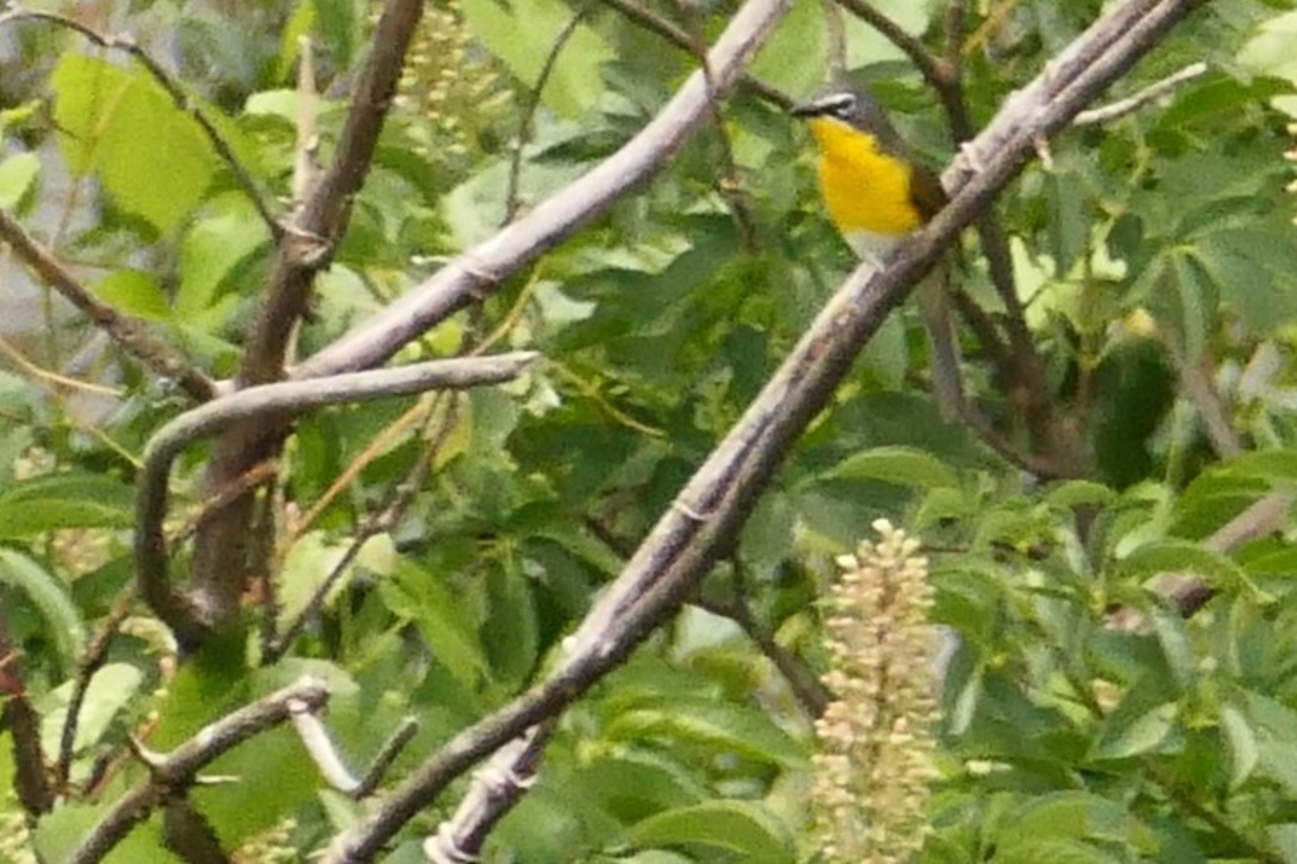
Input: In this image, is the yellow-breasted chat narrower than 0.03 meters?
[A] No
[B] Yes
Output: [A]
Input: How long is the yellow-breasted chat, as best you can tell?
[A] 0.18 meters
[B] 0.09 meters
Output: [A]
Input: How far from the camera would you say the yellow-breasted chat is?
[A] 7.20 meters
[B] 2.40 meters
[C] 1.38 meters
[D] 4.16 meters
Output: [B]
